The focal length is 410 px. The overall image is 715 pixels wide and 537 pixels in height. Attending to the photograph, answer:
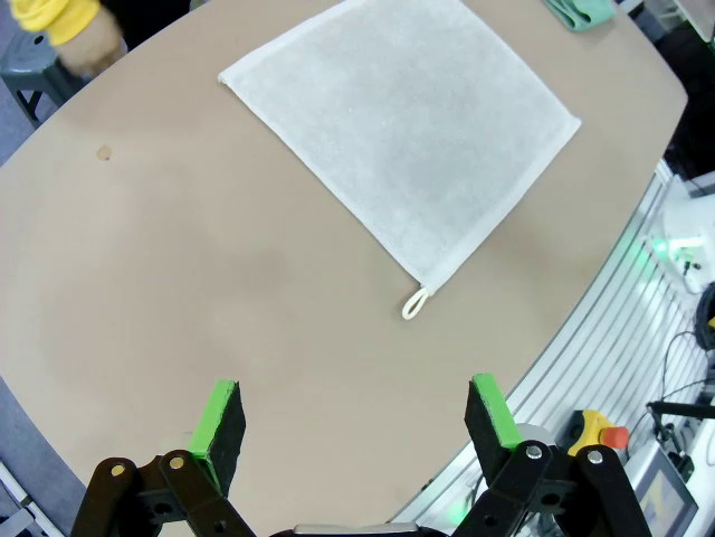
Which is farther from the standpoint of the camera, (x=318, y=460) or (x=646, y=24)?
(x=646, y=24)

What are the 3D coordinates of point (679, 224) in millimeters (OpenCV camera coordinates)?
(663, -104, 638)

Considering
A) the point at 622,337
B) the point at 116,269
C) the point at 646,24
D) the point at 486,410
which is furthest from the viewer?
the point at 646,24

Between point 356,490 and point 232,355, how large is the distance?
7.38 inches

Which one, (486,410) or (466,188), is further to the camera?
(466,188)

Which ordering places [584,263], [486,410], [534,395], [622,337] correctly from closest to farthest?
[486,410] < [584,263] < [534,395] < [622,337]

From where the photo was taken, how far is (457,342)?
1.372ft

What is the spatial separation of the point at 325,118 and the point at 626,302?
62.3 cm

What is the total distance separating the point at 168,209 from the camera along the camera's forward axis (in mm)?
375

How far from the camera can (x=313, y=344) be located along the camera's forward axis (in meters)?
0.389

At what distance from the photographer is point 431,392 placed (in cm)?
40.6

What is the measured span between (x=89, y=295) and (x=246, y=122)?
244mm

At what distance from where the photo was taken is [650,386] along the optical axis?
25.10 inches

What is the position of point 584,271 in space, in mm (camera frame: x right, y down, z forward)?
(294, -5, 465)

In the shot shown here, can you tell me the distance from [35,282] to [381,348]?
0.378 meters

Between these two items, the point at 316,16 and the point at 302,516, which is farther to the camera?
the point at 316,16

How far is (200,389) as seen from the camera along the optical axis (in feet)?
1.185

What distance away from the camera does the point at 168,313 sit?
36.4 cm

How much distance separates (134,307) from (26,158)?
235 millimetres

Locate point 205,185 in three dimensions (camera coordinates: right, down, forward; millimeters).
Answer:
(-153, -91, 385)

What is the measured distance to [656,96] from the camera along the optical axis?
0.563 meters

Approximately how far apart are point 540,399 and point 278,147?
0.528m

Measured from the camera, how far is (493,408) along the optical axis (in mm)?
113
